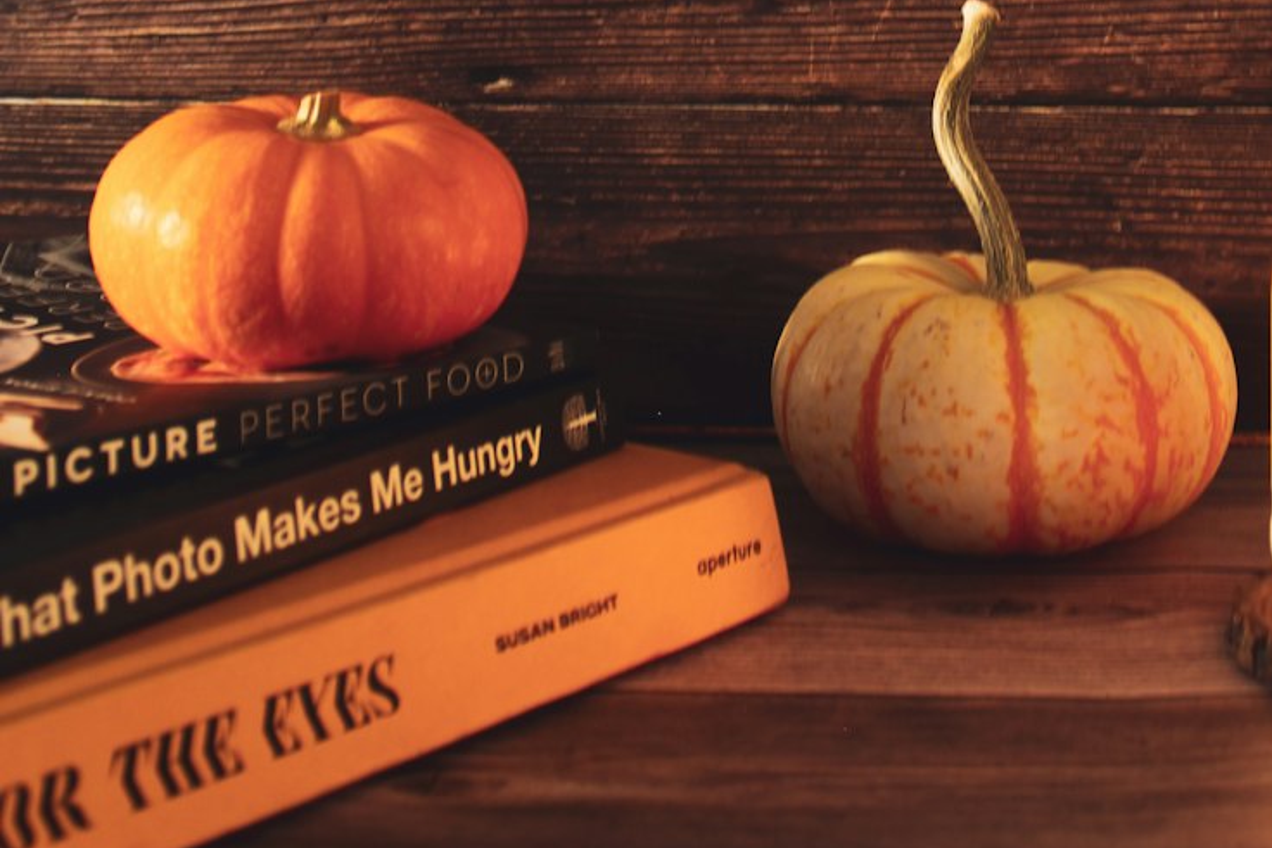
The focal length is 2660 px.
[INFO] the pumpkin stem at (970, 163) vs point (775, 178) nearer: The pumpkin stem at (970, 163)
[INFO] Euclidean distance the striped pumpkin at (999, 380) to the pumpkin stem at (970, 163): 50 mm
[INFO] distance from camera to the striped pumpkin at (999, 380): 557 mm
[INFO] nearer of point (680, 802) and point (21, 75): Point (680, 802)
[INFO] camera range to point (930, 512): 567 mm
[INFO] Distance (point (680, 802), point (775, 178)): 236 mm
